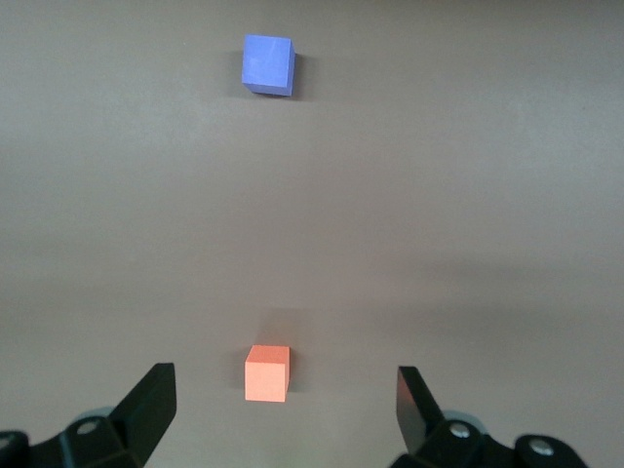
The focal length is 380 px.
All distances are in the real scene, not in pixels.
The straight-line distance between the spot at pixel 545,427 and the spot at pixel 82,275 is 80.2 centimetres.
The z-distance from the camera to the spot at pixel 455,135 is 54.7 centimetres.
Comparing how far the spot at pixel 32,24 and the spot at pixel 172,404 are from the camera, the nearer is the spot at pixel 172,404.
The real-world distance between the spot at pixel 516,160 and the spot at pixel 32,24 is approximately 72.8 centimetres.
In camera coordinates, the spot at pixel 82,275 has a depth of 60.3 centimetres.
The spot at pixel 516,160 has a depth from the camera of 55.1 centimetres.
The spot at pixel 460,379 is at a depth of 61.4 centimetres.
